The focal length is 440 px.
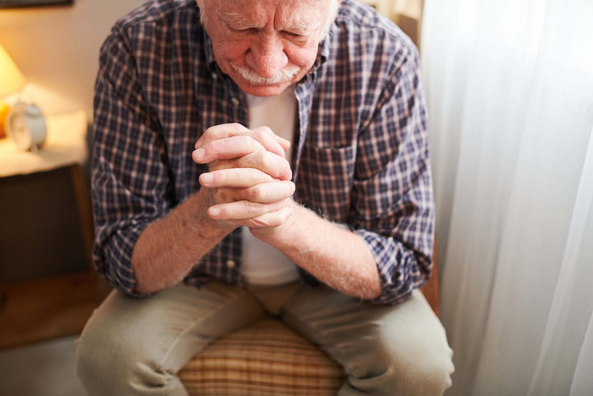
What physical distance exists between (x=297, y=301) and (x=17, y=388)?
1.13m

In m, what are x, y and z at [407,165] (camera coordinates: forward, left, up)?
(1.04, -0.26, 0.08)

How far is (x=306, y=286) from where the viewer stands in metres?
1.20

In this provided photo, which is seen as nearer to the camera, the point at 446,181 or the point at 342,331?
the point at 342,331

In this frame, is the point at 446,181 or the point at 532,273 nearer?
the point at 532,273

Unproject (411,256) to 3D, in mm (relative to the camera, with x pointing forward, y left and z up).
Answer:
(1016, -263, -135)

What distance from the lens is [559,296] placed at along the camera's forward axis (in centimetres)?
89

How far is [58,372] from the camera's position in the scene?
1.63 m

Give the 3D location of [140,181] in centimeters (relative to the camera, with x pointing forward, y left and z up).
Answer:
(103, 36, 4)

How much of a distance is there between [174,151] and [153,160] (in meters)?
0.05

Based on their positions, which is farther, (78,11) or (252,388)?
(78,11)

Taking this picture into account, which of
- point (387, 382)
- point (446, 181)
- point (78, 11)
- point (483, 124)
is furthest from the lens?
point (78, 11)

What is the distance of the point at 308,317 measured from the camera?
1.13m

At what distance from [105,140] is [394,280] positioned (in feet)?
2.43

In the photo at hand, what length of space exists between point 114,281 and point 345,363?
566 mm

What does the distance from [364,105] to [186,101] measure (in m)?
0.42

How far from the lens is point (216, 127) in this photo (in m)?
0.73

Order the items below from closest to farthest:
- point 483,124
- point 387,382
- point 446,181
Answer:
point 387,382 < point 483,124 < point 446,181

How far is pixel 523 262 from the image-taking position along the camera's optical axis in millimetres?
1004

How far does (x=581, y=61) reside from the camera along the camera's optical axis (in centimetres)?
82

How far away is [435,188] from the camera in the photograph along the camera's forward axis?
1.46 metres

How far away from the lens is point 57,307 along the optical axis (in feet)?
6.23

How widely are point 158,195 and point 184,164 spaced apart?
0.10 m
